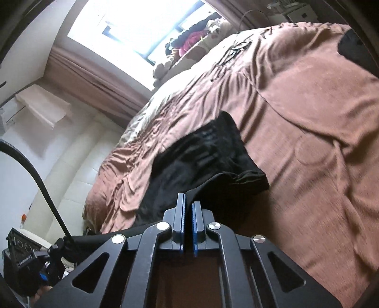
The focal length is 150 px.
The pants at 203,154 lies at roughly 290 mm from the camera.
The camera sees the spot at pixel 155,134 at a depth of 801 mm.
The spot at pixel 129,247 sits 61 mm from the camera.
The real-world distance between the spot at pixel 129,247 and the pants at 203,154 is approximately 244 mm.
